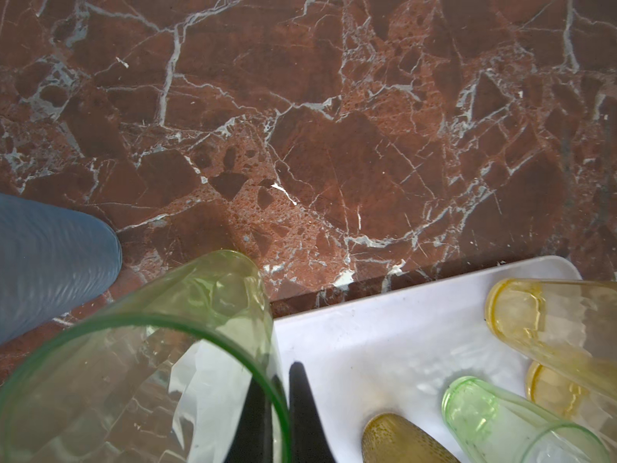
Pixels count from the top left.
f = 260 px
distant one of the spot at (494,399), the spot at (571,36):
the spot at (571,36)
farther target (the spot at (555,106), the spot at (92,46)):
the spot at (555,106)
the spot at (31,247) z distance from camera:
4.6 inches
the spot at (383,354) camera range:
9.6 inches
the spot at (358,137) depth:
9.6 inches
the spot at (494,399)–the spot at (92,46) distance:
16.6 inches
